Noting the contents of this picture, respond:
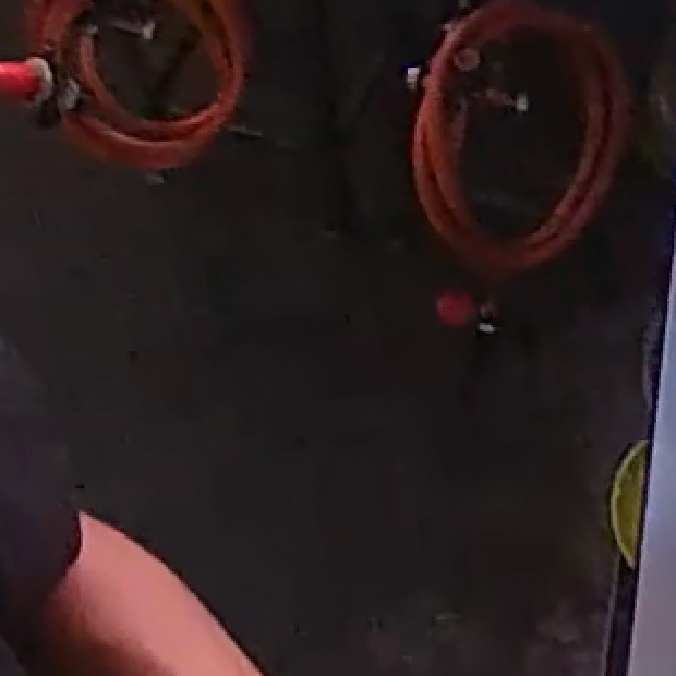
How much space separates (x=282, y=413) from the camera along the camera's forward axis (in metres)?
1.62

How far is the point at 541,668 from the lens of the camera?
1508 millimetres

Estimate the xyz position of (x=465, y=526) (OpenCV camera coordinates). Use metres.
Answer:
(0.164, 0.242, 1.559)

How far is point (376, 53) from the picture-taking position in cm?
204.8

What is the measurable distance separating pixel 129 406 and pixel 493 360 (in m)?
0.49

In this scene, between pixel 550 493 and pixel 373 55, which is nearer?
pixel 550 493

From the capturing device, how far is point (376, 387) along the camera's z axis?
160.2cm

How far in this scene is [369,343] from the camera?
161.0 centimetres

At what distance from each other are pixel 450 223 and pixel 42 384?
25.49 inches

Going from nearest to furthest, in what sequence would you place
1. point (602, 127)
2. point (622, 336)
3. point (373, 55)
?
point (602, 127) < point (622, 336) < point (373, 55)

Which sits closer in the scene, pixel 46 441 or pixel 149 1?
pixel 149 1

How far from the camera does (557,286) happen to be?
1515mm

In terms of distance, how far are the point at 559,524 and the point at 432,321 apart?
304 millimetres

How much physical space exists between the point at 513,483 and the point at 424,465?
0.389ft

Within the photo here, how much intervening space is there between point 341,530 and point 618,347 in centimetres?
43.2

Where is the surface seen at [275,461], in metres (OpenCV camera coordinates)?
(-0.081, 0.162, 1.619)

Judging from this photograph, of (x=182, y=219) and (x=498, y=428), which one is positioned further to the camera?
(x=182, y=219)

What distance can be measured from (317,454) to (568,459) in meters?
0.33

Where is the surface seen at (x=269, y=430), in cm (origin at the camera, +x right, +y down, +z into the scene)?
(-9.0, 12.2, 162.2)

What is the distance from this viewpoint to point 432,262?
1583 millimetres

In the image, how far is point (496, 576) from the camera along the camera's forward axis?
5.070ft

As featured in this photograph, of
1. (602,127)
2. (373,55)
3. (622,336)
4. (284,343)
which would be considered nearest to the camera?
(602,127)

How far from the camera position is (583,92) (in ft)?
4.14
